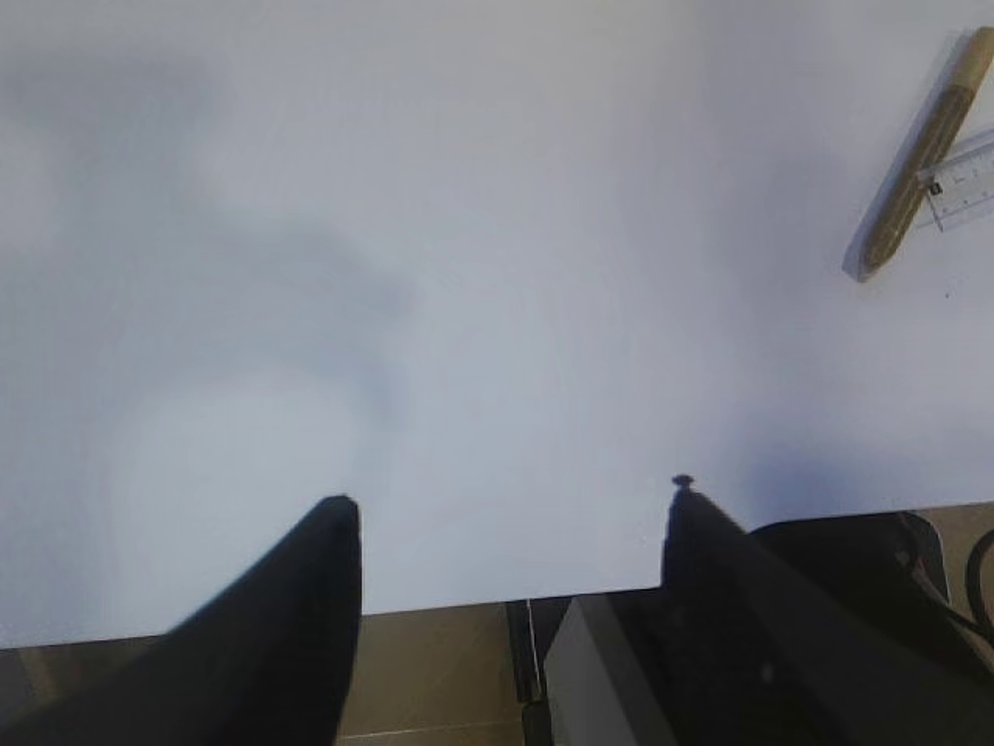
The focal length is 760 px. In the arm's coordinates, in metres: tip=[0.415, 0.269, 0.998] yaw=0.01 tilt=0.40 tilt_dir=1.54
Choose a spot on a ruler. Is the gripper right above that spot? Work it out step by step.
Ruler: at (957, 185)
Going straight down, the gripper lands at: (492, 433)
Error right in the picture ≈ 0.215 m
Error up in the picture ≈ 0.119 m
Picture right, in the arm's axes = (cos(yaw), sin(yaw)) = (cos(0.01), sin(0.01)) = (1.000, 0.010)
Picture up, in the arm's axes = (-sin(yaw), cos(yaw)) = (-0.010, 1.000)
Move = error right × picture right + error up × picture up = 0.215 × (1.000, 0.010) + 0.119 × (-0.010, 1.000) = (0.214, 0.121) m
Goal = tip + move = (0.415, 0.269) + (0.214, 0.121) = (0.629, 0.390) m
Length of the move = √(0.214² + 0.121²) = 0.246 m
Lined up (within 0.02 m)? 0.246 ≥ 0.02, so no
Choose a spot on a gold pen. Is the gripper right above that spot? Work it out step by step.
Gold pen: at (954, 101)
Going straight down, the gripper lands at: (492, 433)
Error right in the picture ≈ 0.209 m
Error up in the picture ≈ 0.155 m
Picture right, in the arm's axes = (cos(yaw), sin(yaw)) = (cos(0.01), sin(0.01)) = (1.000, 0.010)
Picture up, in the arm's axes = (-sin(yaw), cos(yaw)) = (-0.010, 1.000)
Move = error right × picture right + error up × picture up = 0.209 × (1.000, 0.010) + 0.155 × (-0.010, 1.000) = (0.207, 0.157) m
Goal = tip + move = (0.415, 0.269) + (0.207, 0.157) = (0.622, 0.426) m
Length of the move = √(0.207² + 0.157²) = 0.260 m
Lined up (within 0.02 m)? 0.260 ≥ 0.02, so no
